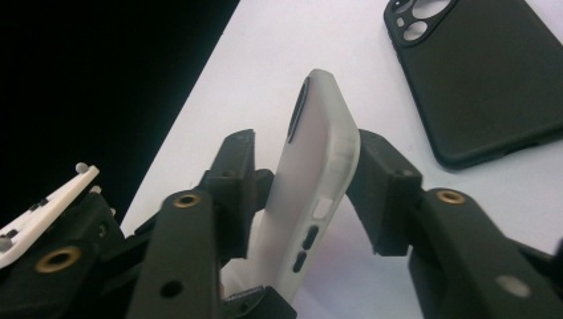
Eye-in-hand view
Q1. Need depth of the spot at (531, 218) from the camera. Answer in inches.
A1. Somewhere near 5.6 inches.

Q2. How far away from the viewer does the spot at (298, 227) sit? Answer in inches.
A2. Depth: 3.7 inches.

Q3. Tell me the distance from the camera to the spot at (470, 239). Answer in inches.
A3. The camera is 2.4 inches from the spot at (470, 239).

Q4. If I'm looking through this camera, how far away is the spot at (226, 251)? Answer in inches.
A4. Looks like 3.4 inches.

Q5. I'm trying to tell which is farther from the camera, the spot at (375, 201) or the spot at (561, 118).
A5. The spot at (561, 118) is farther.

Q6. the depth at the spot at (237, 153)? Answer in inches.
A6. 3.7 inches from the camera.

